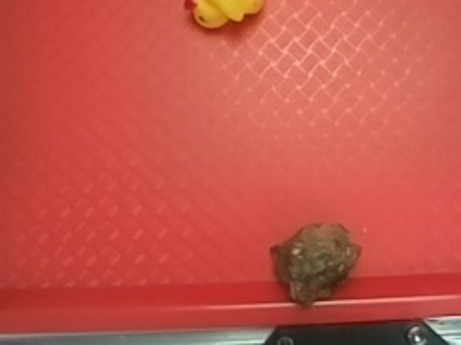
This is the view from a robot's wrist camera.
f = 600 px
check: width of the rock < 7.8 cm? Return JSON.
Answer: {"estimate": true}
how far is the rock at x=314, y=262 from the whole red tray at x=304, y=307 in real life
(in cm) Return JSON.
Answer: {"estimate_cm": 2.5}
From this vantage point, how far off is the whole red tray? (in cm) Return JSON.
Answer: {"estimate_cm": 26.3}
